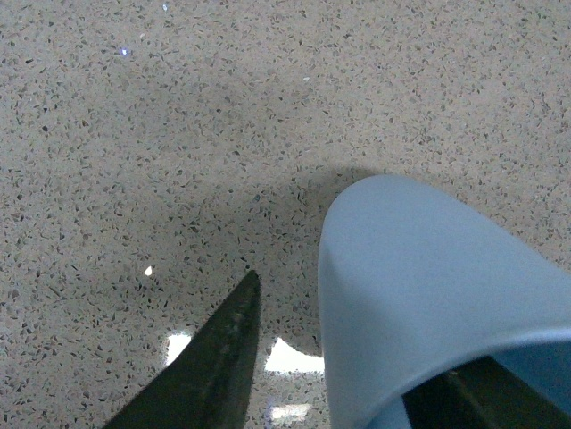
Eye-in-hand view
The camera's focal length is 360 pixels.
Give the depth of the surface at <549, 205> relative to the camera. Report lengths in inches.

7.7 inches.

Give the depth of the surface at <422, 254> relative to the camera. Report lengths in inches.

3.4 inches.

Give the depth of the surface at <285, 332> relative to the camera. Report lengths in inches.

6.7 inches.

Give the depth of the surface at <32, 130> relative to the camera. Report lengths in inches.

6.5 inches.

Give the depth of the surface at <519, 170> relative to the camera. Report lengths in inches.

7.7 inches.

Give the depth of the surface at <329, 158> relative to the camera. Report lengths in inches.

7.2 inches.

